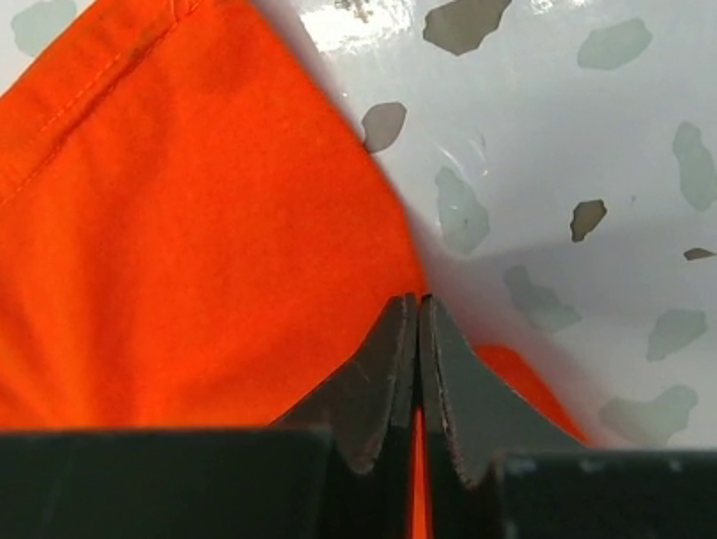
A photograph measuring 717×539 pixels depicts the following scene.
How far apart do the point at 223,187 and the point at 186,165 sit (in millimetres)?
11

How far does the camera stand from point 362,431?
0.263 ft

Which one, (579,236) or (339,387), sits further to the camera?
(579,236)

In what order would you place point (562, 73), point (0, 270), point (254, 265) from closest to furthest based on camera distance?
point (562, 73) → point (254, 265) → point (0, 270)

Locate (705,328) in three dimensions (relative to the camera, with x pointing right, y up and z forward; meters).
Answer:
(0.073, -0.013, 0.141)

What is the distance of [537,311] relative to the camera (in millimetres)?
154

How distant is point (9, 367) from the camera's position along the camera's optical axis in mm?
219

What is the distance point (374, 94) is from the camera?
14.9 cm

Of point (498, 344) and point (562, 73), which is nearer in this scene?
point (562, 73)

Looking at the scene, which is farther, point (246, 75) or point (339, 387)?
point (246, 75)

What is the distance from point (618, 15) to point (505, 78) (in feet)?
0.08

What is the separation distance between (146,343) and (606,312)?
12.3cm

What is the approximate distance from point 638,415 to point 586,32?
0.279ft

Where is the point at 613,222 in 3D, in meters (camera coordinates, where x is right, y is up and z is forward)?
(0.053, 0.010, 0.140)

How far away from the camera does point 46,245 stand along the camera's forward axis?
19.5 centimetres

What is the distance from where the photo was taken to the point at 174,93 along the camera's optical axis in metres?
0.16

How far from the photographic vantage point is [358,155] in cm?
15.4

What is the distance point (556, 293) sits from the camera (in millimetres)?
151

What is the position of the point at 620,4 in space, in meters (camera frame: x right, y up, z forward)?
(0.049, 0.050, 0.124)

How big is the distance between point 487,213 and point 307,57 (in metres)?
0.05

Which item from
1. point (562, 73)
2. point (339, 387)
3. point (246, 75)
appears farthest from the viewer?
point (246, 75)

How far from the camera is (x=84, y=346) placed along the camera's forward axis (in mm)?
202

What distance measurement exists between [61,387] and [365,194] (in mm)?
116
